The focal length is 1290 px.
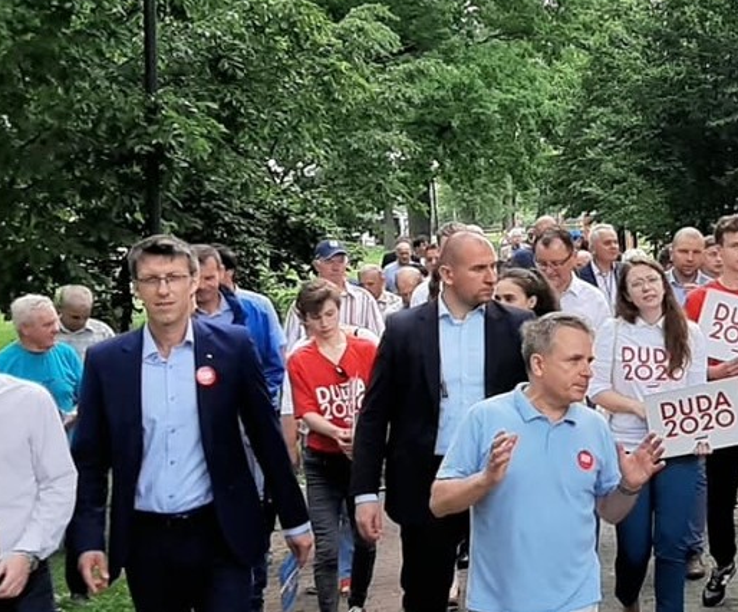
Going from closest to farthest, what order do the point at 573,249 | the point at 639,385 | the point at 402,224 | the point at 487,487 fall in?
the point at 487,487, the point at 639,385, the point at 573,249, the point at 402,224

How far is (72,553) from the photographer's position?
4806mm

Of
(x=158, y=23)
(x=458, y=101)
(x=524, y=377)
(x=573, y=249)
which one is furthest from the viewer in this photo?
(x=458, y=101)

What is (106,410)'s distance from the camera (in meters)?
4.68

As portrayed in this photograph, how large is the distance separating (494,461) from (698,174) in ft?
61.2

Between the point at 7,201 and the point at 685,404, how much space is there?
6.68m

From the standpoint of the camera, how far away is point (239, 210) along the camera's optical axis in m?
13.9

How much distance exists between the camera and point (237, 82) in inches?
481

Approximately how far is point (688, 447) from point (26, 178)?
6585 millimetres

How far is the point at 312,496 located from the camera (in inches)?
289

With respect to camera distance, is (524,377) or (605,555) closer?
(524,377)

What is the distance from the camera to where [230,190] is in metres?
12.9

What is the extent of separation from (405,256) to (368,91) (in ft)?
18.1

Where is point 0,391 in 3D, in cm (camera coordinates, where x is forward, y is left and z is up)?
(464, 129, -30)

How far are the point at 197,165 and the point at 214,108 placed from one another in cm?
61

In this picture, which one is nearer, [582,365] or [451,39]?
[582,365]

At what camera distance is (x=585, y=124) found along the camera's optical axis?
87.1 ft

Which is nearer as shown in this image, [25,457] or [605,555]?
[25,457]

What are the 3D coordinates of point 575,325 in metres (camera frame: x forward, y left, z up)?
(4.37, -0.71, -0.07)

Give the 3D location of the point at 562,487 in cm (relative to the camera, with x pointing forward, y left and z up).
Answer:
(444, -67, -63)

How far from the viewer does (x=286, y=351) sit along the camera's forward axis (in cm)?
802

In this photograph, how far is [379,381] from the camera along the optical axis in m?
5.52

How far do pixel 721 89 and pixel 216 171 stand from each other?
1169cm
